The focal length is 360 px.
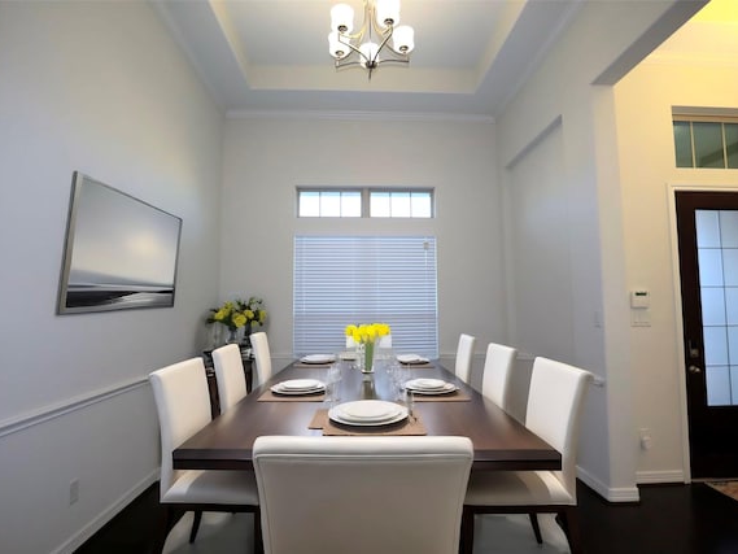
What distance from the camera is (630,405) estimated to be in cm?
238

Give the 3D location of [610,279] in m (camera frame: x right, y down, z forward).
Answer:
(1.60, 0.02, 2.44)

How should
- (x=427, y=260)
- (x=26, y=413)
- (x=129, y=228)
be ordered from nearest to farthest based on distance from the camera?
(x=26, y=413), (x=129, y=228), (x=427, y=260)

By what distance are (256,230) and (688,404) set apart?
4073mm

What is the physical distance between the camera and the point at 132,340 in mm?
2332

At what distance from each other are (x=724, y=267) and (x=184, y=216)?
4.35m

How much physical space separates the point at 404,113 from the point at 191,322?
3.14 metres

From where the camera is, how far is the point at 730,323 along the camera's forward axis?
2.81 metres

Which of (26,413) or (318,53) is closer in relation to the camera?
(26,413)

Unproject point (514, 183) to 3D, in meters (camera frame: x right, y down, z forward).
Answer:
(1.58, -1.02, 3.98)

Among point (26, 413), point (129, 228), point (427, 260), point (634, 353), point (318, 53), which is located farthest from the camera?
point (427, 260)

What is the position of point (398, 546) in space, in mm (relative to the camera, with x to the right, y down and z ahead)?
(75, 693, 930)

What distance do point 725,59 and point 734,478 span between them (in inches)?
123

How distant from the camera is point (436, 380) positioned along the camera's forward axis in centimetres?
208

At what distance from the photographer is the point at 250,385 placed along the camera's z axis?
3563mm

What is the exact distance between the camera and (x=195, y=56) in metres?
3.15

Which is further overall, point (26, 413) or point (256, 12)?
point (256, 12)

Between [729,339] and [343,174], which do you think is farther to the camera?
[343,174]

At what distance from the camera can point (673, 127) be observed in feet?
9.58

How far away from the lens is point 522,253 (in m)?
3.79

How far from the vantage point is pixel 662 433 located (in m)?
2.63

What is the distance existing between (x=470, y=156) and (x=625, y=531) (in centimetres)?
353

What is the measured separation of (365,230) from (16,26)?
3.00 metres
